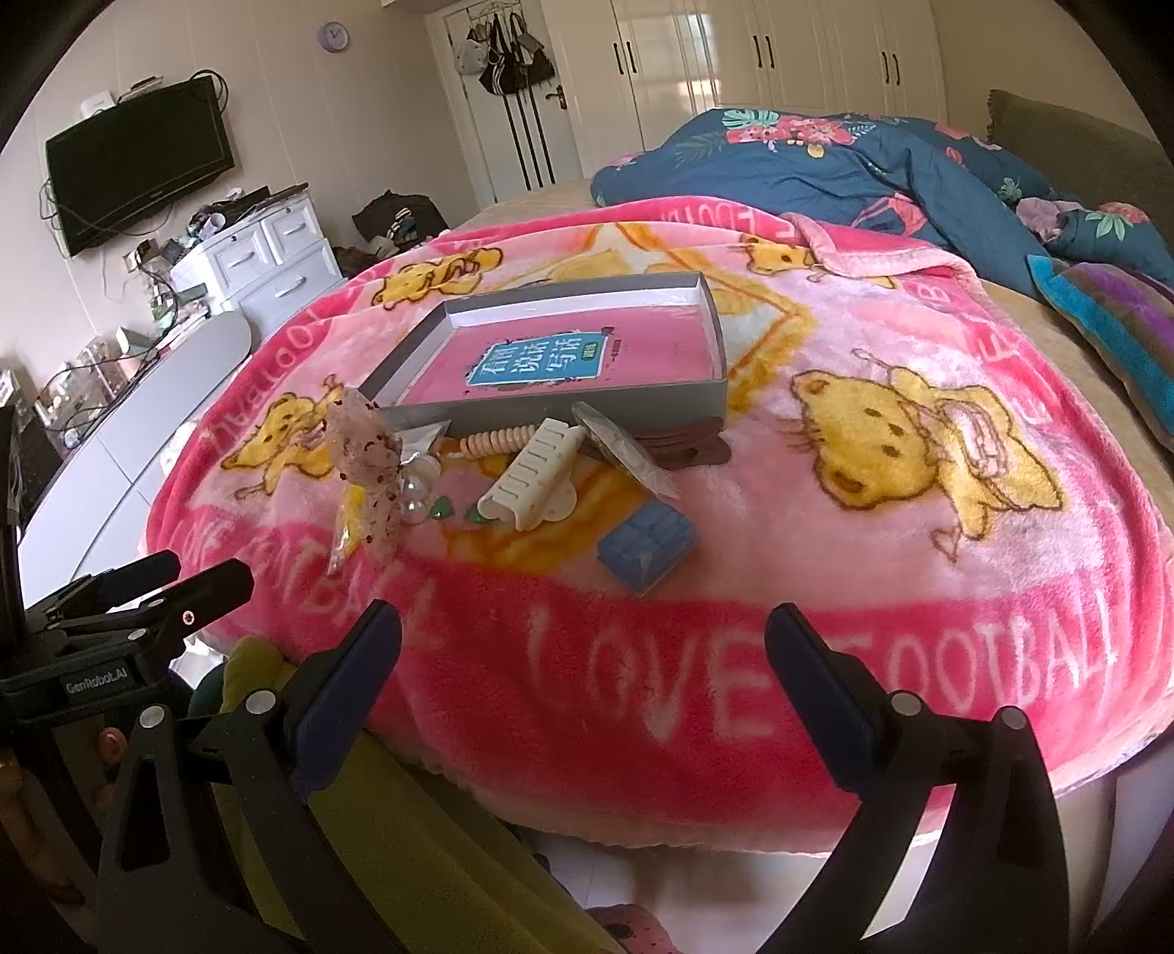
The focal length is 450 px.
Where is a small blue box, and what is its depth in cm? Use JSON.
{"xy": [654, 538], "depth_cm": 21.4}
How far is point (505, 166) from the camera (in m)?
2.803
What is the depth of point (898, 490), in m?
0.226
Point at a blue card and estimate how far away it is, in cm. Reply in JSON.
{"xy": [564, 356], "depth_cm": 40.1}
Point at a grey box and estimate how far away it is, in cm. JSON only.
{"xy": [642, 409], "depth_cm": 29.5}
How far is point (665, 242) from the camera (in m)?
0.593
